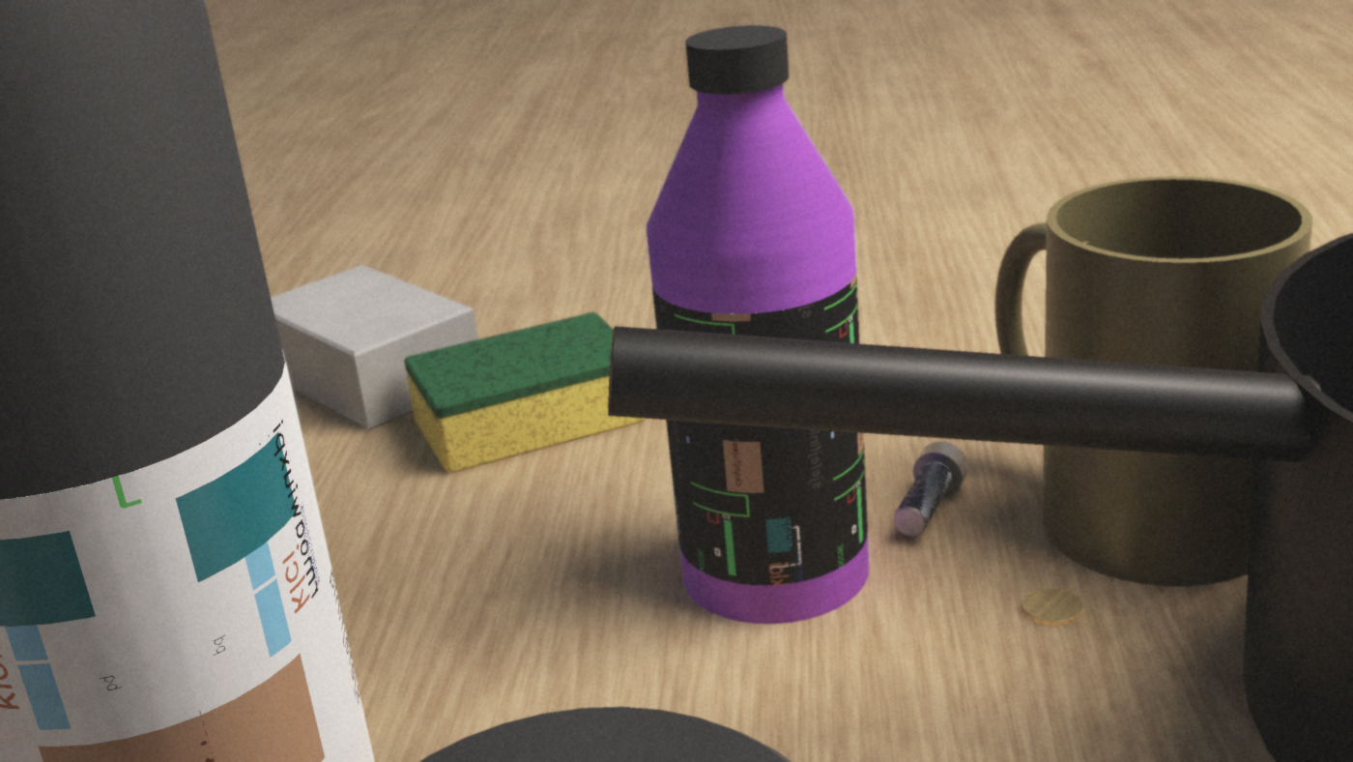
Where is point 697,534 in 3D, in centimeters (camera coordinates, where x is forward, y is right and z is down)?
(49.3, 0.7, 5.0)

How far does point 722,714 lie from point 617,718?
24.3 centimetres

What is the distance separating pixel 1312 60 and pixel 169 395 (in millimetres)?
952

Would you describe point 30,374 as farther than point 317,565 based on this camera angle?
No

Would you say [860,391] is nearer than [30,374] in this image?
No

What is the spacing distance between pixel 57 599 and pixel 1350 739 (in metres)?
0.303

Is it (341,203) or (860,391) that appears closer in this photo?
(860,391)

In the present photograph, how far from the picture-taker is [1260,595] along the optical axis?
41.2cm

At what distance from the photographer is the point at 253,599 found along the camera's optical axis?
1.043 ft

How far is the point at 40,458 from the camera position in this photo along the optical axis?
283 mm

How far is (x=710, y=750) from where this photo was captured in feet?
0.688

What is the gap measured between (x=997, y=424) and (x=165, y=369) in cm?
18.8

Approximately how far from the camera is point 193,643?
31.0 cm

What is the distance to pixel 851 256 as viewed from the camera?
462 millimetres

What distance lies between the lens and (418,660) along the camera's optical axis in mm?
494

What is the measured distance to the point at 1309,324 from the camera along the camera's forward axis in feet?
1.458

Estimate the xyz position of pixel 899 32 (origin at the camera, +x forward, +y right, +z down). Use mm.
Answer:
(1233, 182, -285)
